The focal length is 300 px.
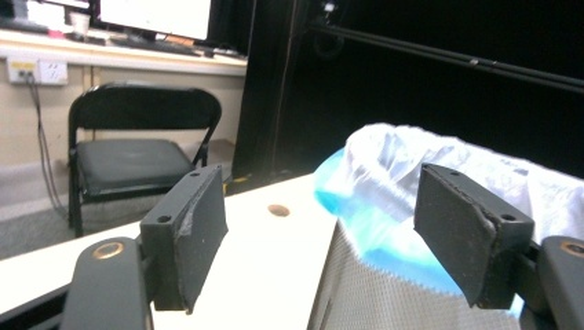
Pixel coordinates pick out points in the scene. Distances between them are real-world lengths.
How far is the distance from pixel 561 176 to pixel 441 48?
1.142 meters

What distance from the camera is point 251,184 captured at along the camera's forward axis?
1882 millimetres

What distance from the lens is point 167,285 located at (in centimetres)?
7.0

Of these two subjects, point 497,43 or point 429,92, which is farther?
point 429,92

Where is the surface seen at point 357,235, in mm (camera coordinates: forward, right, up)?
(167, 37, -40)

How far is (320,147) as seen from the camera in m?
1.734

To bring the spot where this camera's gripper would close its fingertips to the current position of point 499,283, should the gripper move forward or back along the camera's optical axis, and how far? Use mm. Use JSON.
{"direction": "back", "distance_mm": 42}

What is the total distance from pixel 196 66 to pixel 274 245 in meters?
1.377

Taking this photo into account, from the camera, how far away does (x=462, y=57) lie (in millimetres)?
1182

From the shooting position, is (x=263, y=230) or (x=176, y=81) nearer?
(x=263, y=230)

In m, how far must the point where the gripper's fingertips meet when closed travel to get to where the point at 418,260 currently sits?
0.068

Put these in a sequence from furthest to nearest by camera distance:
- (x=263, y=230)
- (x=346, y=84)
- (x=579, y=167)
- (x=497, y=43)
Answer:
(x=346, y=84) → (x=497, y=43) → (x=579, y=167) → (x=263, y=230)

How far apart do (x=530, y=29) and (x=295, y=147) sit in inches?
47.60

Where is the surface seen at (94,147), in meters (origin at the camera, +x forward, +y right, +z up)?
(1.111, -0.737, 0.063)

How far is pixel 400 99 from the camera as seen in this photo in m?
1.395

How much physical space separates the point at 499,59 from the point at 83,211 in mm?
1899

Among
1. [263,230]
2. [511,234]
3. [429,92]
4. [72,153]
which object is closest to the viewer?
[511,234]

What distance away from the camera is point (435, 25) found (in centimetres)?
124.2

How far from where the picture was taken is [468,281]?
0.252 feet

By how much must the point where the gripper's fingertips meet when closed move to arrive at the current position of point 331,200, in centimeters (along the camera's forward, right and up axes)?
(9.7, 1.8, -1.8)

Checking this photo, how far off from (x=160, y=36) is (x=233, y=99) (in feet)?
1.791

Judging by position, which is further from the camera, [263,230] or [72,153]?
[72,153]

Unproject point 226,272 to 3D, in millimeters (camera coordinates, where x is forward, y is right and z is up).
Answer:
(441, -95, -161)

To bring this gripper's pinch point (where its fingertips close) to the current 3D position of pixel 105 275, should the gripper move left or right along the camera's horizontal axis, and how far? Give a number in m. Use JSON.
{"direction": "left", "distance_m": 0.046}

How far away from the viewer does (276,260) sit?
491 mm

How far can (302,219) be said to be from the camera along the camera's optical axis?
2.038ft

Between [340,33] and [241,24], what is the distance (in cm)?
97.4
